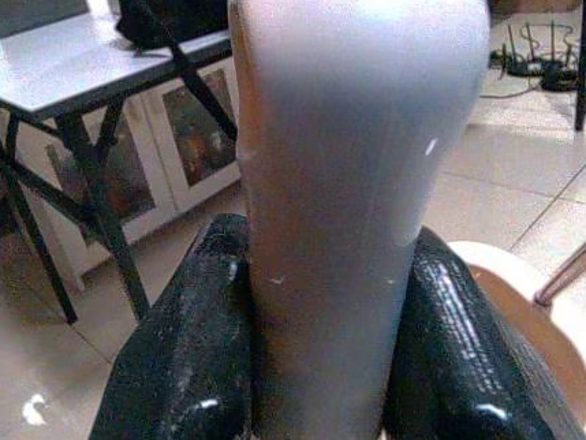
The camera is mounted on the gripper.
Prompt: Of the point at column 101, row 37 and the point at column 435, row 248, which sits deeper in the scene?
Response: point at column 101, row 37

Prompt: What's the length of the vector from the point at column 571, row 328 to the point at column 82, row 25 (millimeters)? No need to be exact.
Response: 949

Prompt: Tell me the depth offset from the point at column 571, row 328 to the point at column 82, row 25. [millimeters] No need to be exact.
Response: 507

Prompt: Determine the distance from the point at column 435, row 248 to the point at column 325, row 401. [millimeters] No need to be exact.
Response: 25

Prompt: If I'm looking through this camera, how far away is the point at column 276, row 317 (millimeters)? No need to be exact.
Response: 70

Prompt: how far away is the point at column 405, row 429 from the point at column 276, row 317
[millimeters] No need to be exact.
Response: 20

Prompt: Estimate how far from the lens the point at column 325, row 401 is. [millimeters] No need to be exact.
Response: 76

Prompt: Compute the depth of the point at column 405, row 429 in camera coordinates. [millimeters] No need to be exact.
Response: 69

